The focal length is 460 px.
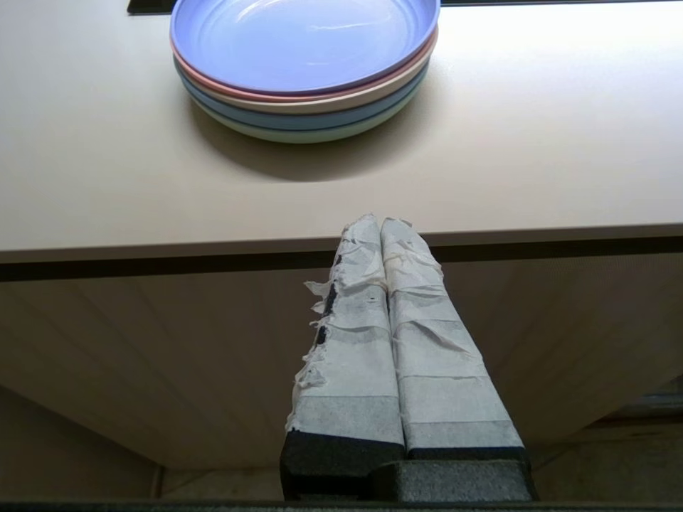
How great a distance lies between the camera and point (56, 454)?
1.845 ft

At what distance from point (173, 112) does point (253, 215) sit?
0.347ft

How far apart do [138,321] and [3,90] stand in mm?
190

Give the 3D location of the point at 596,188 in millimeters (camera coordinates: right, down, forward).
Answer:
(158, -42, 285)

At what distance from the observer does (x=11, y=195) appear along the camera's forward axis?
284mm

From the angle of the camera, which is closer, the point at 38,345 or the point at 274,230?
the point at 274,230

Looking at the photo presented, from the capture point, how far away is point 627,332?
0.41 metres

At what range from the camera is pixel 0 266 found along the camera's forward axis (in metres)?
0.28

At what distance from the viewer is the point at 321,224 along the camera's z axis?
27.2 cm

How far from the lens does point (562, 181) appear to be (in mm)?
287

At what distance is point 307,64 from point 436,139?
10.0 cm

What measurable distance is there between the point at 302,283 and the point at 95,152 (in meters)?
0.16

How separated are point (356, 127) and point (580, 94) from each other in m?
0.17

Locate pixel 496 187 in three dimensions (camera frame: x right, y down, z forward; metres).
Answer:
(0.096, -0.042, 0.284)

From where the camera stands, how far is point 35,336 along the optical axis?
0.35 m

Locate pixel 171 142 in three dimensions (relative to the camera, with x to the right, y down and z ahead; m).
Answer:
(-0.112, -0.075, 0.304)

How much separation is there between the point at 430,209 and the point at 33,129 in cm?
26.9

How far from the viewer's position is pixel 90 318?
33.4 cm

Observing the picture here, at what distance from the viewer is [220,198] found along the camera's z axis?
0.28 m
